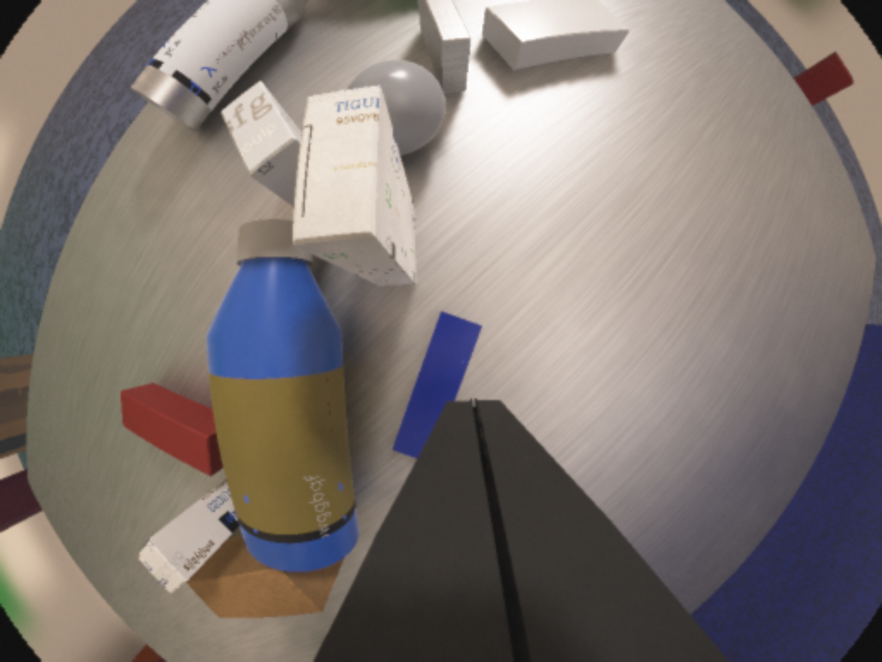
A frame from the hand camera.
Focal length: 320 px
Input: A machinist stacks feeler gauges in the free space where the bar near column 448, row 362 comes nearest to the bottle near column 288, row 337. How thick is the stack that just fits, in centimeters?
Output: 2.0 cm
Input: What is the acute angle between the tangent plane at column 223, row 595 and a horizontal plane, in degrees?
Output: 0 degrees
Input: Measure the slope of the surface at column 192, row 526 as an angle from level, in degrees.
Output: 90 degrees
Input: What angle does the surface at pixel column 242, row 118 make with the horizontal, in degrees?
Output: 0 degrees
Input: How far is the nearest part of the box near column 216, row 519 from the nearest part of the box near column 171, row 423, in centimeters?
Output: 1.1 cm
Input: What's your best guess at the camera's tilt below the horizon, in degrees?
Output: 87 degrees
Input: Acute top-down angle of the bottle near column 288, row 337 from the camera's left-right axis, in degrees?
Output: 89 degrees
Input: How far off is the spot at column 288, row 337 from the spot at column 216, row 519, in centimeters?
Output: 10.4 cm
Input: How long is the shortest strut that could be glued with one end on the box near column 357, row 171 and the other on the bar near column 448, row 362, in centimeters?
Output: 1.5 cm
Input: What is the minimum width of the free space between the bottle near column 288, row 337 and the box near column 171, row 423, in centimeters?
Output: 1.3 cm
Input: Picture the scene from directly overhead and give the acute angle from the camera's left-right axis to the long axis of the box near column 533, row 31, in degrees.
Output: 27 degrees
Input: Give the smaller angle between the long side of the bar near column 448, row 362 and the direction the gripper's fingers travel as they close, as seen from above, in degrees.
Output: 70 degrees
